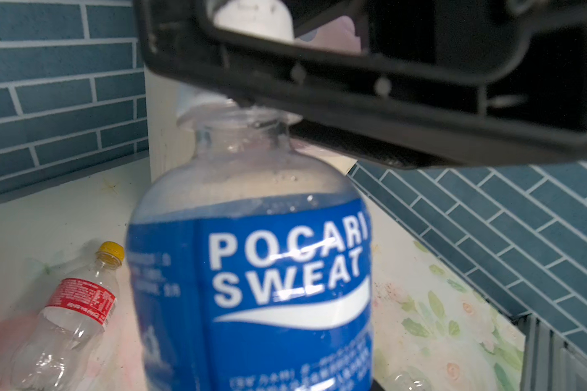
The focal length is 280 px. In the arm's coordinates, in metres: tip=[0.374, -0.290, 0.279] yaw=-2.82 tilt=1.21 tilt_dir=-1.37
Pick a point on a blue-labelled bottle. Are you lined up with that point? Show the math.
Blue-labelled bottle: pixel (254, 301)
Going straight down, the gripper lands at: (265, 382)
Gap right in the image ≈ -0.018 m
Gap up in the image ≈ 0.002 m
Image right, in the arm's axes = (cos(yaw), sin(yaw)) = (cos(-2.82), sin(-2.82)) = (-0.949, -0.316)
Image up, in the arm's axes = (-sin(yaw), cos(yaw)) = (0.316, -0.949)
Move = gap right * image right + gap up * image up = -0.018 * (-0.949, -0.316) + 0.002 * (0.316, -0.949) = (0.018, 0.004) m
Target = tip + move = (0.374, -0.290) + (0.018, 0.004) = (0.392, -0.286) m
Length of the move = sqrt(0.018^2 + 0.004^2) = 0.018 m
Lined up (within 0.02 m)? 0.018 < 0.02, so yes
